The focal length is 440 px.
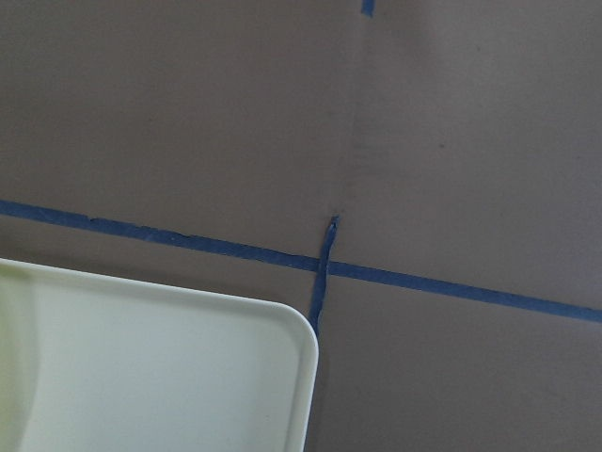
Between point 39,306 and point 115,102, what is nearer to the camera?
point 39,306

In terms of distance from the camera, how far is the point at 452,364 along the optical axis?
325mm

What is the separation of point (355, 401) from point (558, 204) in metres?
0.23

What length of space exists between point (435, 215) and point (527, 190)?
82 mm

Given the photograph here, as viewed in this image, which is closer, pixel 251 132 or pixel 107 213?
pixel 107 213

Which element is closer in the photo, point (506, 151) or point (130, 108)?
point (130, 108)

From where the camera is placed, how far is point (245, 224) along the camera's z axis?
1.039 feet

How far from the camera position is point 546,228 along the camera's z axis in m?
0.35

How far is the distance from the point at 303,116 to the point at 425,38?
12.6 cm

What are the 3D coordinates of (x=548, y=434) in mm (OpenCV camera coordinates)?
(187, 156, 329)

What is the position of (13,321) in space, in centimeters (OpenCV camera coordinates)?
(-18.7, 6.0, 28.3)

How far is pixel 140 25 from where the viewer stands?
326mm

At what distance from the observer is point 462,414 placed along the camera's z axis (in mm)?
321

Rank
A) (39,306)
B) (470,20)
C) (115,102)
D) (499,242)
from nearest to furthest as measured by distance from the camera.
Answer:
(39,306) → (115,102) → (499,242) → (470,20)

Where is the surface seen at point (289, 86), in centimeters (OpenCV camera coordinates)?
(-0.9, -10.9, 33.7)

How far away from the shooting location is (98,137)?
31.0 cm

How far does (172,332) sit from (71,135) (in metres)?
0.16

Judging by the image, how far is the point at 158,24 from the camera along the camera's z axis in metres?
0.33

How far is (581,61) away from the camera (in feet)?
1.25

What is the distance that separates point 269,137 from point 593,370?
1.017 feet

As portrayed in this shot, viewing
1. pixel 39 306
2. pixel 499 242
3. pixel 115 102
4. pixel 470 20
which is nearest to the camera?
pixel 39 306

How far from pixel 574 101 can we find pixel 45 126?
42.0cm

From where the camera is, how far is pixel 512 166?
1.165ft
